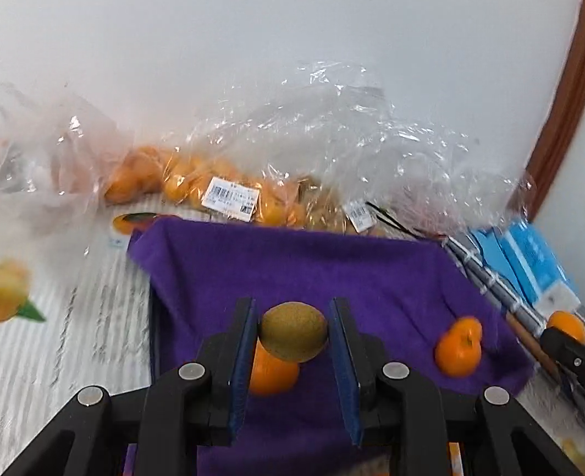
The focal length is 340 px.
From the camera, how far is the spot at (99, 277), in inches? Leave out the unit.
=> 9.7
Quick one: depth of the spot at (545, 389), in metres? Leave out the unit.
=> 0.277
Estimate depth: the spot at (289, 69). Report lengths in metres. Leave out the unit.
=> 0.398
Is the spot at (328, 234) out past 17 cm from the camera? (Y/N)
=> Y
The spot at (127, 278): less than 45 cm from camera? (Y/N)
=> Y
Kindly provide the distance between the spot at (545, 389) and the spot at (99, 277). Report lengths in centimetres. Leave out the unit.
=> 47.1
